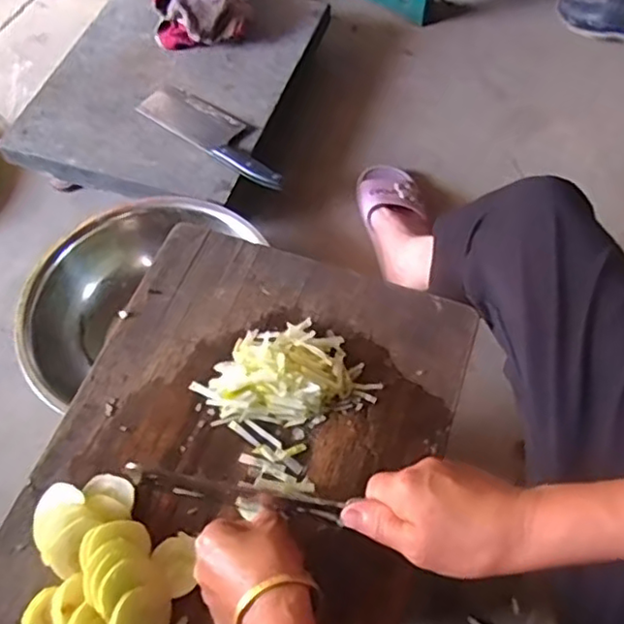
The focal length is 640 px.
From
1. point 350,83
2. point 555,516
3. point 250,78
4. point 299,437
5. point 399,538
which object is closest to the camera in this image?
point 555,516

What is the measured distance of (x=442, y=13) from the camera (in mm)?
1377

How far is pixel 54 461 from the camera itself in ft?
1.763

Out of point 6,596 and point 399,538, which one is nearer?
point 399,538

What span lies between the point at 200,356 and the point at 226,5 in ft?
2.628

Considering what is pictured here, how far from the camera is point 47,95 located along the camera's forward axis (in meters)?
1.094

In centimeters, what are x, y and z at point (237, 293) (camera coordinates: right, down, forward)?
(-7.2, -1.8, 62.0)

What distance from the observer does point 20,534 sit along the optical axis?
1.695 feet

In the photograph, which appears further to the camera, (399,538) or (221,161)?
(221,161)

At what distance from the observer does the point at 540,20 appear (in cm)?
132.8

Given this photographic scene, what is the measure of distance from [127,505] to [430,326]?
0.305 metres

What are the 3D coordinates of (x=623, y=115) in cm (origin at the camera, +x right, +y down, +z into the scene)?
(57.1, -36.0, 117.5)

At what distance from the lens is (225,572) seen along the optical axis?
16.70 inches

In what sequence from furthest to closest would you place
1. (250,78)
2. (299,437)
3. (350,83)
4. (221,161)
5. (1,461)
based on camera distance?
(350,83)
(250,78)
(221,161)
(1,461)
(299,437)

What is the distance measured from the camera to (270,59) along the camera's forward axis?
3.726 ft

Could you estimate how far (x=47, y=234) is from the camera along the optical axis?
3.471ft

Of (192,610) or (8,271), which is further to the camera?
(8,271)

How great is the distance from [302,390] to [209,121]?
25.86 inches

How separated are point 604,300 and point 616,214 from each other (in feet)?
2.175

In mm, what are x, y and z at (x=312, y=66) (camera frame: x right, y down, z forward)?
(1, -480, 1252)

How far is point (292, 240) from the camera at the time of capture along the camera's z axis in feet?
3.578

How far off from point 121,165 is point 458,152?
590mm

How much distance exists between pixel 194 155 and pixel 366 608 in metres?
0.760
